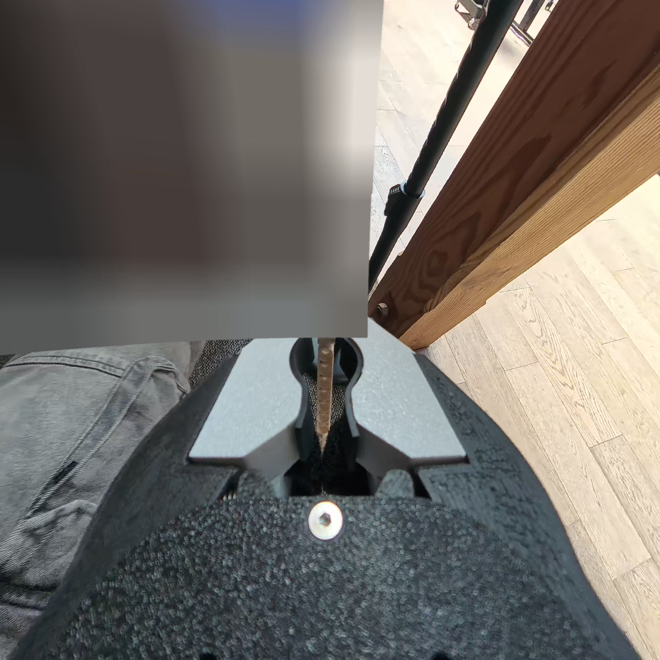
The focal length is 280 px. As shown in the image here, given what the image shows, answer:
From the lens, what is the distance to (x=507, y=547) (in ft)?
0.152

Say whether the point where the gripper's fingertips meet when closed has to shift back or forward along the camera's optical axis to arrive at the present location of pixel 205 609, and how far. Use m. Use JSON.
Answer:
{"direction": "back", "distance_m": 0.112}

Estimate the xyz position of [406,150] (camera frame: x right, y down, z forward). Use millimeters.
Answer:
(391, -925, 1423)

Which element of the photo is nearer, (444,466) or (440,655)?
(440,655)

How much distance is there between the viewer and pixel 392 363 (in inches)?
3.59

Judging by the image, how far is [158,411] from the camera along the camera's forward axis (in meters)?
0.311

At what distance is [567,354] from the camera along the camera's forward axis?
1.050m

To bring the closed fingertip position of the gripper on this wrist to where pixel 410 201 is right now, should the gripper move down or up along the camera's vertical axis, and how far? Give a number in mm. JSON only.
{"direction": "up", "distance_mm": 154}

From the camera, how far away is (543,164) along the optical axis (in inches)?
13.84

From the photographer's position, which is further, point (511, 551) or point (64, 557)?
point (64, 557)

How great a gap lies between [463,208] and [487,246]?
83 mm

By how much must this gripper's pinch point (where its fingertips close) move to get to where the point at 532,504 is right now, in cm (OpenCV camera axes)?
(4.2, 5.0, -9.7)

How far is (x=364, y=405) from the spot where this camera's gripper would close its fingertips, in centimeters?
8.5

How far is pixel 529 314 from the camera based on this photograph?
1.100 metres

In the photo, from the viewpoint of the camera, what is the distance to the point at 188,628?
0.038 metres

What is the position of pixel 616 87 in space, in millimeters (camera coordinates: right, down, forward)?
(286, -242, 277)

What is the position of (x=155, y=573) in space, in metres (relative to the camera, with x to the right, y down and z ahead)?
(-0.027, 0.038, 0.043)

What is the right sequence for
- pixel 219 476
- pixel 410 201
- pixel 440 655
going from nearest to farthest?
1. pixel 440 655
2. pixel 219 476
3. pixel 410 201

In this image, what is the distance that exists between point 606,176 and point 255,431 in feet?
1.692

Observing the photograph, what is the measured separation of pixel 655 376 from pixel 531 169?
1.293m

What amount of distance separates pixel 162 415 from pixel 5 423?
0.120 metres

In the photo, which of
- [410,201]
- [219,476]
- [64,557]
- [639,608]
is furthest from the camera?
[639,608]

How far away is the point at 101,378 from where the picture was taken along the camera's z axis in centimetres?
28.7

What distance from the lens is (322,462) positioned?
0.767 ft

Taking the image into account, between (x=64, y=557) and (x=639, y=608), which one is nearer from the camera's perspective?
(x=64, y=557)

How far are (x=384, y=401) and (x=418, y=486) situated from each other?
0.075ft

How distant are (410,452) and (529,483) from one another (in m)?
0.025
